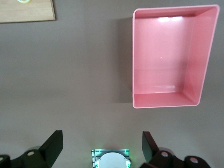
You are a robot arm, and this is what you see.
Where is the bin at <168, 104> left-right relative to the gripper fingers, and how far? A rough figure will do. Don't use digits.
=> right by twenty-two centimetres
Approach-axis distance from fingertips to the bin at <168, 104>, please. A rough figure will do. Don't use digits.
=> thirty-two centimetres
